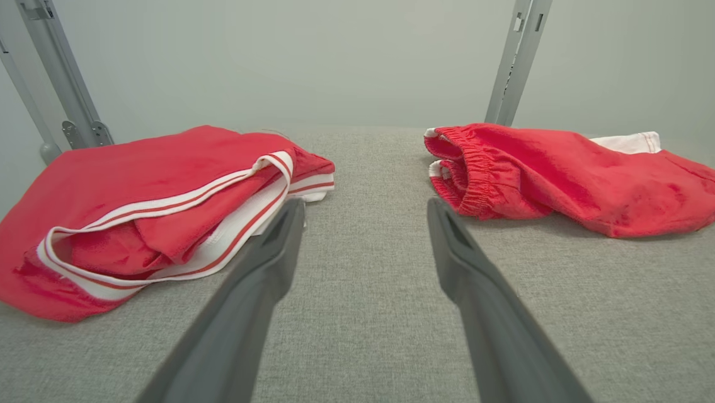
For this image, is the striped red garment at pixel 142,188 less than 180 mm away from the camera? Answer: no
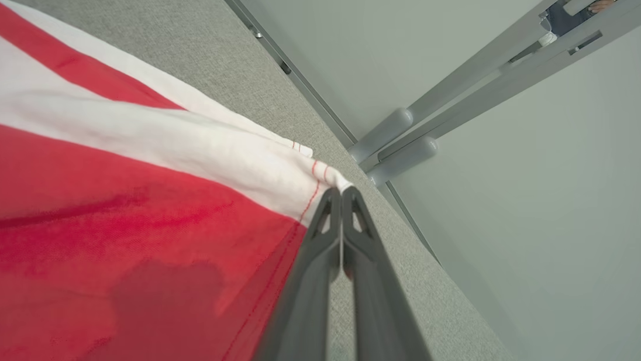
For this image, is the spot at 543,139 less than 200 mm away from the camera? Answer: no
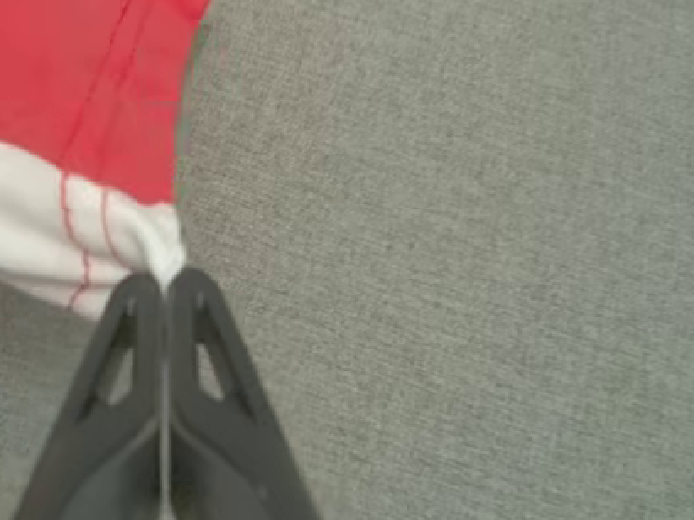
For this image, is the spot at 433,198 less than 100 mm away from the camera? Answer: no
